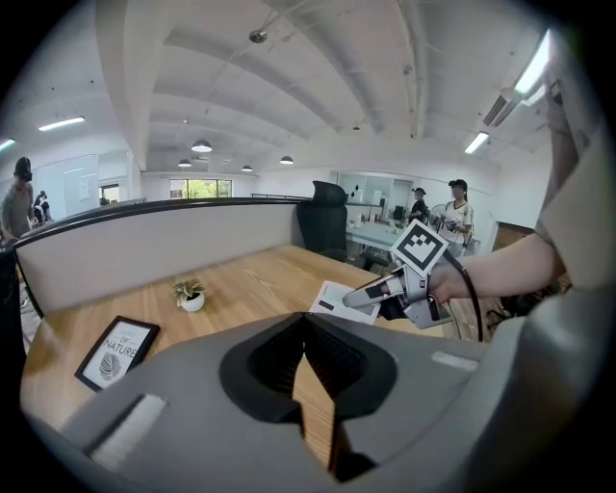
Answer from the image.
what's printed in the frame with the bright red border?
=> the frame's border is actually black, and the print in it includes the word "nature".
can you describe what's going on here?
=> a wooden desk in a bright white office holds a few small things, and an arm reaches in from the right with a gripper that has a black and white marker on it. the gripper is at a flat white item on the desk. a few people are standing around in the background under the ceiling lights.
Tell me the distance from the camera to the point at (334, 299). [m]
=> 0.25
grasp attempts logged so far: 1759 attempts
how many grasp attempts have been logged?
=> 1759 attempts
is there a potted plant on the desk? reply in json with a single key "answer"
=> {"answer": "yes"}
Report the depth difference of the spot at pixel (356, 147) with respect to the spot at pixel (415, 167). [m]
=> 0.83
